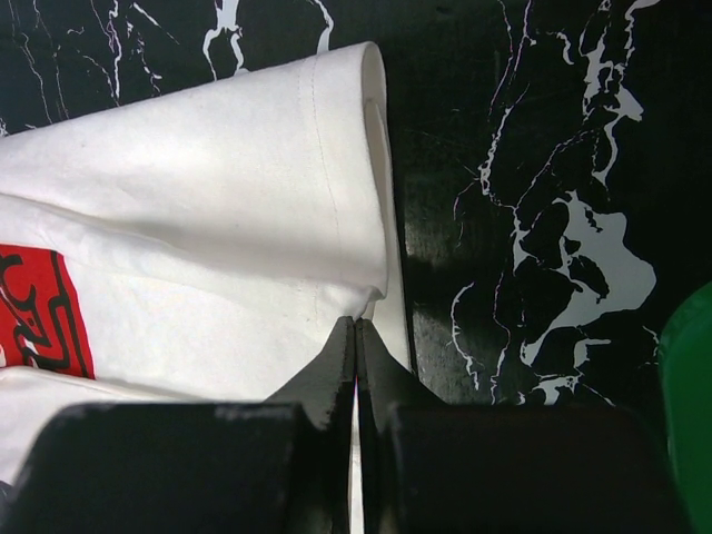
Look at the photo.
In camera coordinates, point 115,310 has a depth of 252 millimeters.
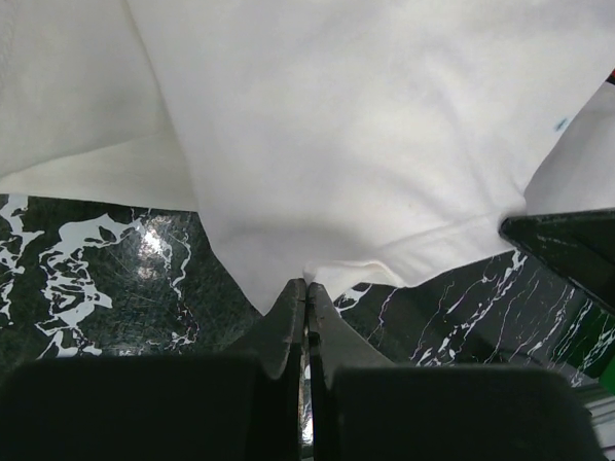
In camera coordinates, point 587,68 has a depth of 228 millimeters.
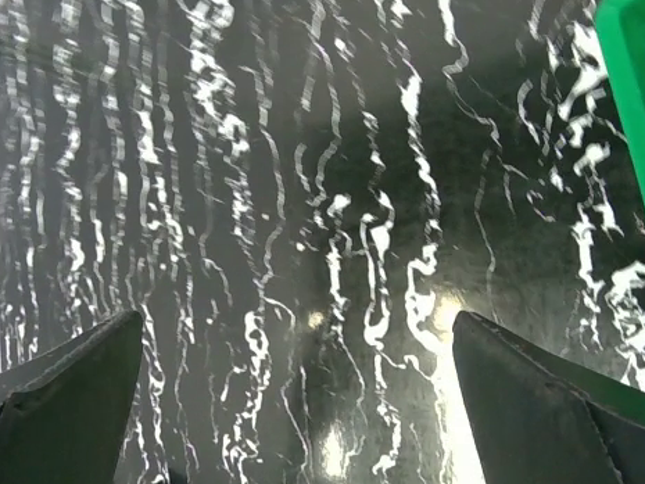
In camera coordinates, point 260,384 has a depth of 501 millimeters.
